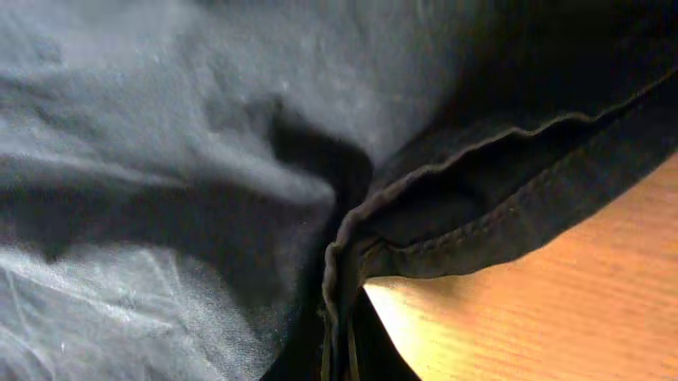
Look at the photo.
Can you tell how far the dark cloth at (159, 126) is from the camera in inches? 5.3 inches
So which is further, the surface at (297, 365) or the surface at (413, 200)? The surface at (413, 200)
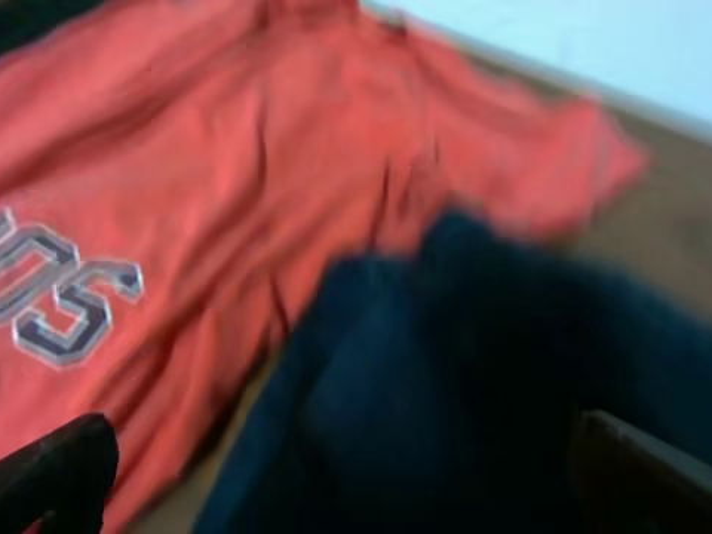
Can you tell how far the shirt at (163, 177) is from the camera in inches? 9.5 inches
